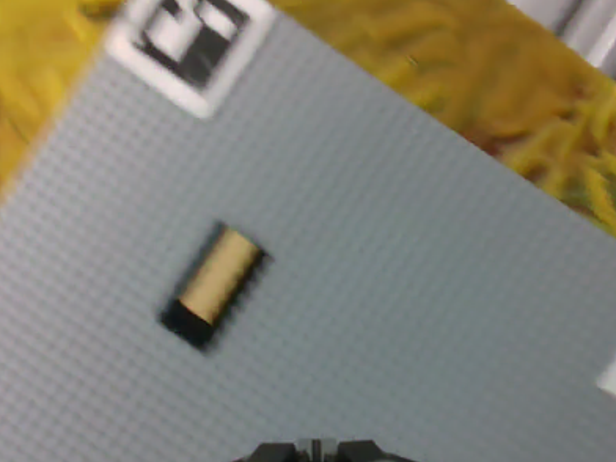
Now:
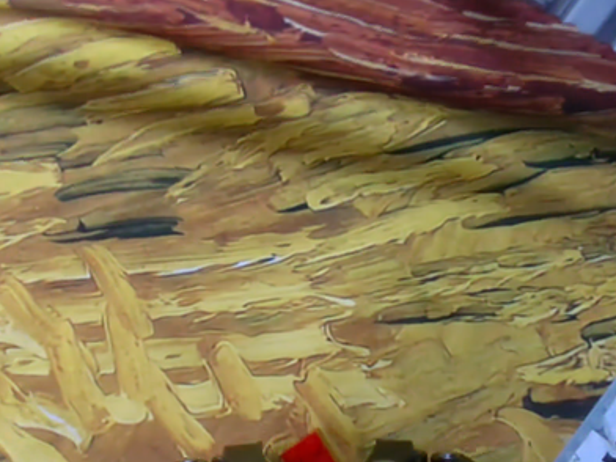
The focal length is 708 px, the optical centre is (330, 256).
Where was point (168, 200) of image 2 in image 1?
out of view
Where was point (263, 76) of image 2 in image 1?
out of view
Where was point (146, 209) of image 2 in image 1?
out of view
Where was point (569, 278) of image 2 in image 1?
out of view
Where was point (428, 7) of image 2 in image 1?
out of view
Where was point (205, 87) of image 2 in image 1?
out of view
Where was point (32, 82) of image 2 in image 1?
out of view
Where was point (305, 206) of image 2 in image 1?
out of view
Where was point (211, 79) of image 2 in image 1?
out of view
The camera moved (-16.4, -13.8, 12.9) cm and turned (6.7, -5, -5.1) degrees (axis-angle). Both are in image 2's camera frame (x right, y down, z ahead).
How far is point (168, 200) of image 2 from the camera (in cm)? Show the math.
Match in image 1: out of view, so can't triangulate
Depth ≈ 28.1 cm
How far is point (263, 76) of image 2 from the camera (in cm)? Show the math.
Match in image 1: out of view, so can't triangulate
Depth ≈ 25.9 cm
